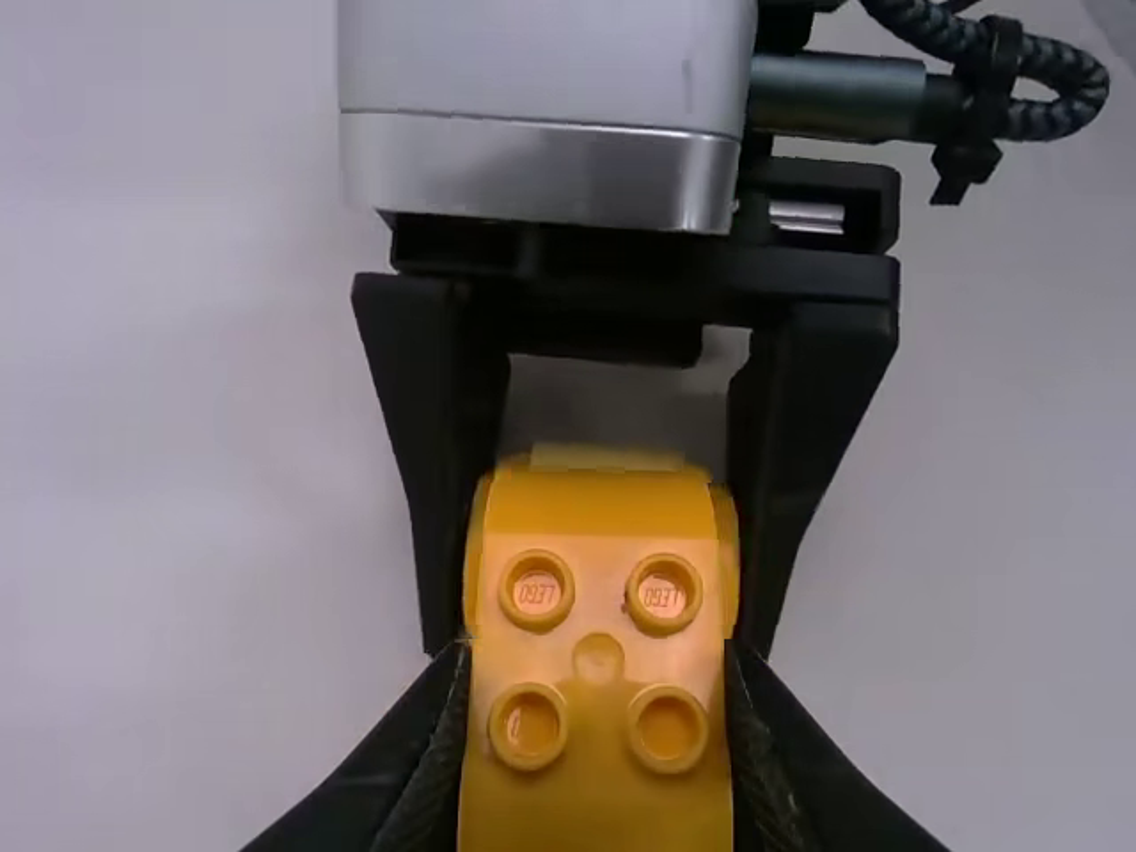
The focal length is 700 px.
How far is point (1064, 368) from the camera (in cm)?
20.7
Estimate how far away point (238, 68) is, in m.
0.275
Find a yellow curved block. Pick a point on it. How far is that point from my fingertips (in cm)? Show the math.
Where the fingertips would meet: at (586, 684), depth ≈ 9.5 cm
Yellow curved block: at (600, 567), depth ≈ 9.1 cm
Ahead = object depth - fingertip depth = 9.1 - 9.5 = -0.4 cm
Right of the fingertips ≈ 0.2 cm
Down from the fingertips ≈ -1.7 cm
Distance = √(ahead² + right² + down²) = √((-0.4)² + 0.2² + (-1.7)²) = 1.8 cm
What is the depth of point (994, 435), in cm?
19.3
